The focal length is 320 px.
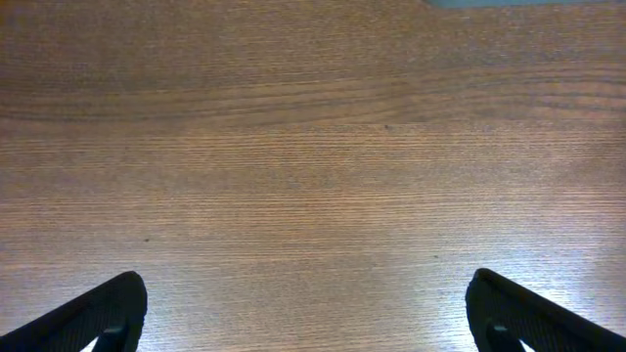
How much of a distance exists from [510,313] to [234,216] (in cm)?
19.2

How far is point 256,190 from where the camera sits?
23.8 centimetres

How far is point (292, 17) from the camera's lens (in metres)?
0.242

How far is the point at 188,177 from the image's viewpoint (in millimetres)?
236

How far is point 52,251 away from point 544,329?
29.4 cm

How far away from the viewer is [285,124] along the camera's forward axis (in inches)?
9.45

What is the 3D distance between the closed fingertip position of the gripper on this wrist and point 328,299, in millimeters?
155

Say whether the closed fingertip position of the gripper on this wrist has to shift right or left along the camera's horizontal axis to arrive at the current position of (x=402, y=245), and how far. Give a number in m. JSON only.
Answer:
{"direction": "right", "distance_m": 0.068}

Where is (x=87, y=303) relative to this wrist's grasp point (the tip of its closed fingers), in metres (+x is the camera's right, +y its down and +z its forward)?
(-0.049, -0.006, -0.026)

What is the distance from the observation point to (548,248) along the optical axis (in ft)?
0.802

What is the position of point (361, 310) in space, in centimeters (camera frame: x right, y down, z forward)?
(3.6, 10.1, 23.8)

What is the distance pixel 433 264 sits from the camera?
0.241 metres

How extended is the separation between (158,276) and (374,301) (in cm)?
16.2

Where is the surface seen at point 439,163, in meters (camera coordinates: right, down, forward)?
(0.097, -0.010, 0.243)

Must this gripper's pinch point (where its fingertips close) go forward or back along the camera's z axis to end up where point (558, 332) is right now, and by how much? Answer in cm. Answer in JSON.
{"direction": "back", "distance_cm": 3.0}

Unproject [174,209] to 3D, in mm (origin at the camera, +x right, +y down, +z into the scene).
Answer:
(-104, 25, 235)

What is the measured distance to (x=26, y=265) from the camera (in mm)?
231

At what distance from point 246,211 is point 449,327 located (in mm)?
177

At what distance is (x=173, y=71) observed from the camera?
0.238 metres

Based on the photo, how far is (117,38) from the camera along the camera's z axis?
0.779 ft

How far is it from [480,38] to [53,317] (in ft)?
0.962

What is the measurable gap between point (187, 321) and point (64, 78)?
0.667 ft
